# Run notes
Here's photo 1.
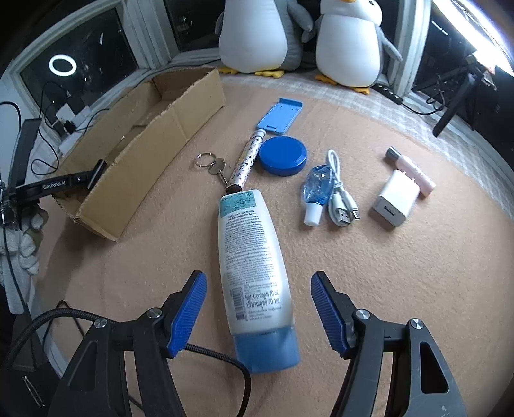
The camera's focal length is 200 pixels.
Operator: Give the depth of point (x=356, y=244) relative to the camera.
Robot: ~15.4cm.
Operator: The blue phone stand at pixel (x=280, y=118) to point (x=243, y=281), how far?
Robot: ~20.6cm.
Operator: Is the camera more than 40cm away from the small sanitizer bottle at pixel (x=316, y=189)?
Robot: No.
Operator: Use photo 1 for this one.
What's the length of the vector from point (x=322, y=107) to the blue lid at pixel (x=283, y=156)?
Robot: ~13.4cm.
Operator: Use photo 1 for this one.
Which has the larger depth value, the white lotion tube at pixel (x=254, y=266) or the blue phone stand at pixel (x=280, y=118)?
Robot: The blue phone stand.
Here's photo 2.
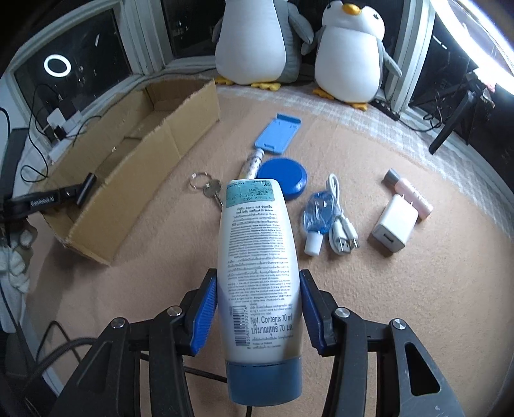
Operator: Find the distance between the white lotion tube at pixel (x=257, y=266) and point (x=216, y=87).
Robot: ~38.1cm.
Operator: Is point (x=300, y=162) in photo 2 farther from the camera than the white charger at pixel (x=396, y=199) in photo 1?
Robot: Yes.
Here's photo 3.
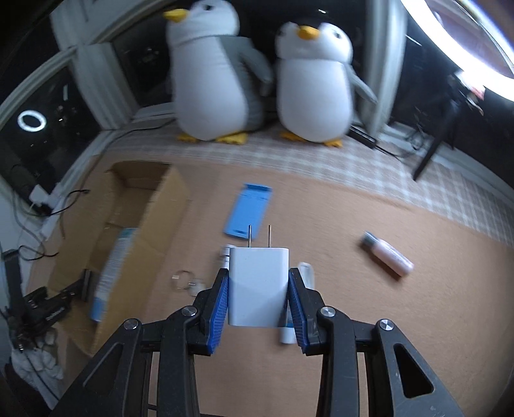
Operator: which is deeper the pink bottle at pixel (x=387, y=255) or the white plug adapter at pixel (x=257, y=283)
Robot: The pink bottle.
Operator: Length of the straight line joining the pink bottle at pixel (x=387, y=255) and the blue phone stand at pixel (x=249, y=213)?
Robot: ~17.1cm.
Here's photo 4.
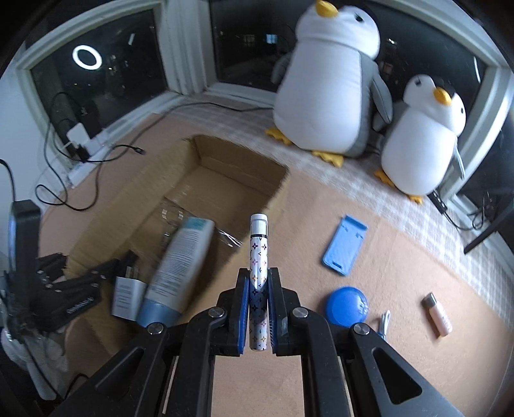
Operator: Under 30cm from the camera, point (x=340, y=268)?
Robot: Yes.
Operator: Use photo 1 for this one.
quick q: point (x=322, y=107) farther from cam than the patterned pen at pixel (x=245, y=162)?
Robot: Yes.
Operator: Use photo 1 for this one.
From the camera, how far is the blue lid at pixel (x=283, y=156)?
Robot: ~18.7cm.
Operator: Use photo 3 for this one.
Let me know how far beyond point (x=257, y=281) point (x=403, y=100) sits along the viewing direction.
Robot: ~14.4cm.
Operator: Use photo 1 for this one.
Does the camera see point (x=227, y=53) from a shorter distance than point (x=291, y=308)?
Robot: No.
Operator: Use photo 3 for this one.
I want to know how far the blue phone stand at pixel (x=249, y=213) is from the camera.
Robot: ~24.4cm.
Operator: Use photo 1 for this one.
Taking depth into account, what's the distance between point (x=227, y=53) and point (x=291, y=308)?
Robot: ~43.3cm.
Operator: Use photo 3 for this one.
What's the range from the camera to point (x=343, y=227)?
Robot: ~22.2cm.
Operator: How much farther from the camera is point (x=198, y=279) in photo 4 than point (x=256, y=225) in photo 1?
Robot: 5.8cm.
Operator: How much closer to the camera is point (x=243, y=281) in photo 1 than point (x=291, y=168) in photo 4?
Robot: 17.5cm.
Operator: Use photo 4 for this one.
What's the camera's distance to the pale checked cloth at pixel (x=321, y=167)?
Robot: ~30.3cm.
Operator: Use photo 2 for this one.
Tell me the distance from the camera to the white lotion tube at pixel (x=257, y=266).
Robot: ~10.0cm.
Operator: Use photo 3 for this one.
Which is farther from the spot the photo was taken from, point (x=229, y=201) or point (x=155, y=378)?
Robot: Point (x=229, y=201).
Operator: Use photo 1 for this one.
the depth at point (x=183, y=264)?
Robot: ~16.2cm.
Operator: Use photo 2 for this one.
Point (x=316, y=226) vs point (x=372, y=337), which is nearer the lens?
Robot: Point (x=372, y=337).
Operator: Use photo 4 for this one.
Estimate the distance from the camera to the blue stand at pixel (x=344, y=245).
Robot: ~22.5cm.
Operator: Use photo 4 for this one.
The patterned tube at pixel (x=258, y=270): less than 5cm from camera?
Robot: No.
